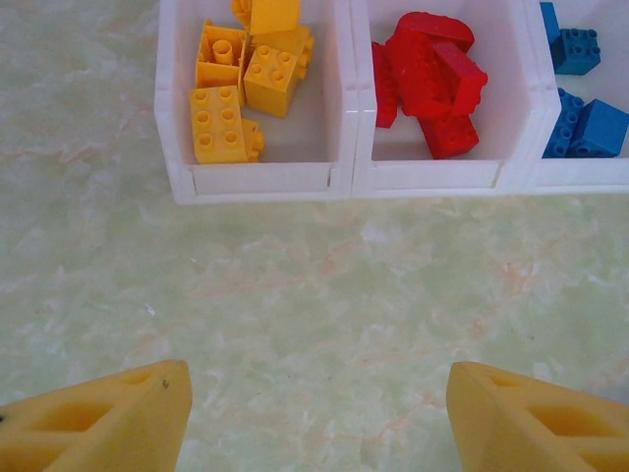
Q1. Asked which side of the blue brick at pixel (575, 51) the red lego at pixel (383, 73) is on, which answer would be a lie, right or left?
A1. right

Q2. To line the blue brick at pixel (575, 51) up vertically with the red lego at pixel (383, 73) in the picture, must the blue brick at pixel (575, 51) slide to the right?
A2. no

